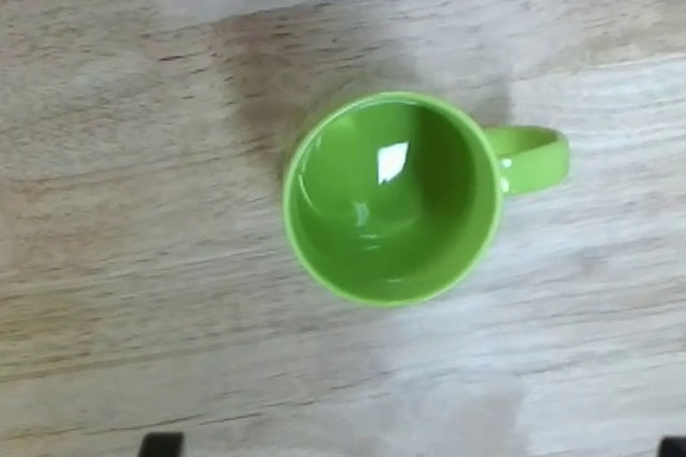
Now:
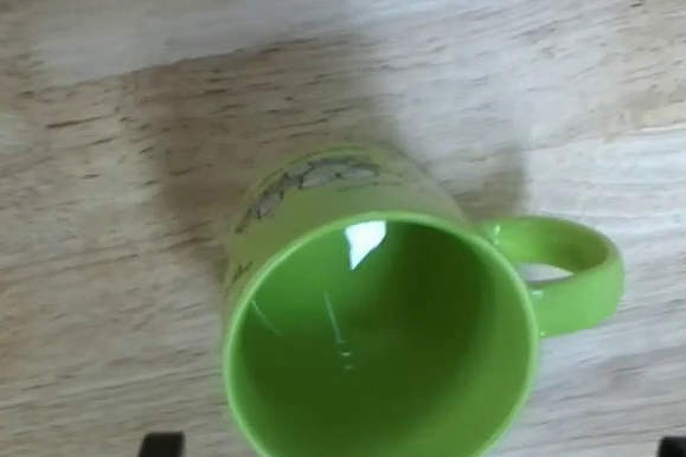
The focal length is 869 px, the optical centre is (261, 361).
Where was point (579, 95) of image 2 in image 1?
[550, 39]
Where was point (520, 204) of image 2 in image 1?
[506, 123]
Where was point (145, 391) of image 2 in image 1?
[220, 267]
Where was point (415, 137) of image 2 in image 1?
[427, 70]
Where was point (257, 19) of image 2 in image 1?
out of view
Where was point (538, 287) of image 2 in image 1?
[505, 159]
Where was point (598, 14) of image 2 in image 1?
out of view
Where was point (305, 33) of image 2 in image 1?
out of view
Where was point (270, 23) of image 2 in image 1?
out of view
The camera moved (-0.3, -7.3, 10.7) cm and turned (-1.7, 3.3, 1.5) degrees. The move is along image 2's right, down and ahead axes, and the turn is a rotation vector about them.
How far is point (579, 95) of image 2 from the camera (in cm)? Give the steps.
In image 1: (550, 39)
Lens distortion: small
Without the rotation = (550, 39) rotated by (1.7, -3.3, -1.5) degrees = (490, 8)
Shift in x = 490 − 579 = -89 px
Pixels from centre = 490 − 261 = 229 px
Depth = (focal length × move right − pixels from centre × move ahead) / shift = (869 × (-0.3) − 229 × 10.7) / (-89) = (-260.7 − 2450.3) / (-89) = -2711 / (-89) = 30.5 cm
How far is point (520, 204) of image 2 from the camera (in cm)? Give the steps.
In image 1: (506, 123)
Lens distortion: small
Without the rotation = (506, 123) rotated by (1.7, -3.3, -1.5) degrees = (448, 93)
Shift in y = 93 − 204 = -111 px
Pixels from centre = 93 − 361 = -268 px
Depth = (focal length × move down − pixels from centre × move ahead) / shift = (869 × (-7.3) − (-268) × 10.7) / (-111) = (-6343.7 − (-2867.6)) / (-111) = -3476.1 / (-111) = 31.3 cm
